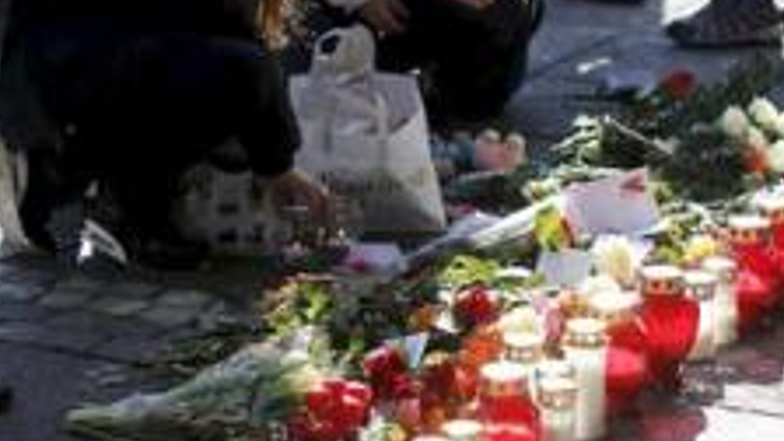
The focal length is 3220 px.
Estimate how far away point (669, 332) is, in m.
5.281
